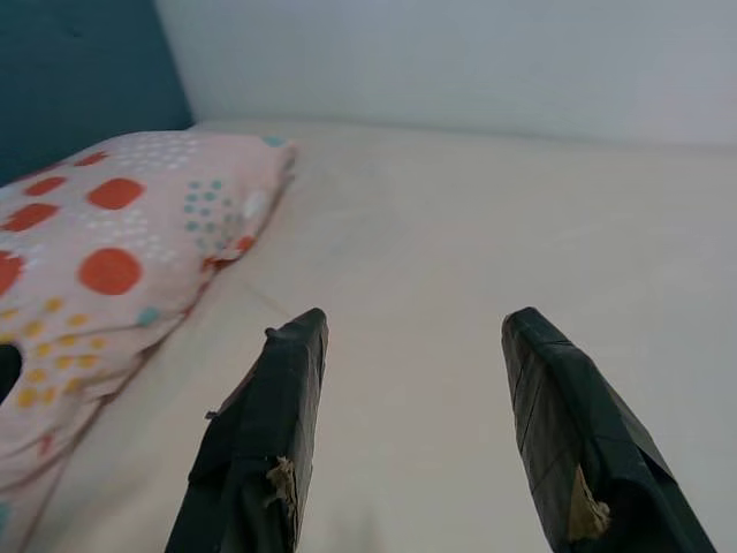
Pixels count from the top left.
Input: Relative to the camera, is the point at (575, 363) farther off than the point at (396, 96)? Yes or no?
Output: no
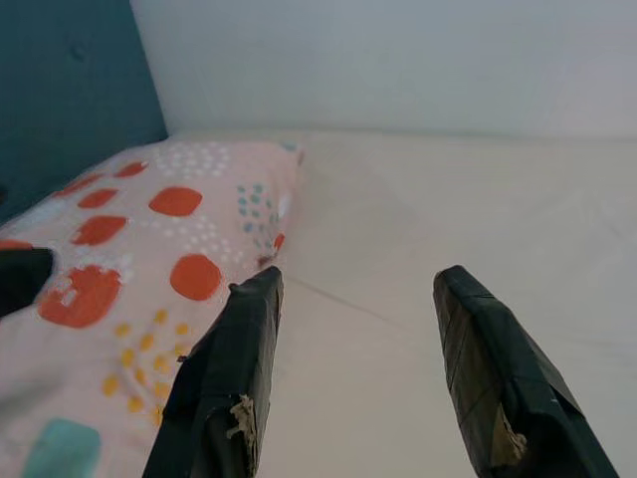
Input: Relative to the camera, is the point at (156, 421) farther off than the point at (451, 120)? Yes or no?
Output: no
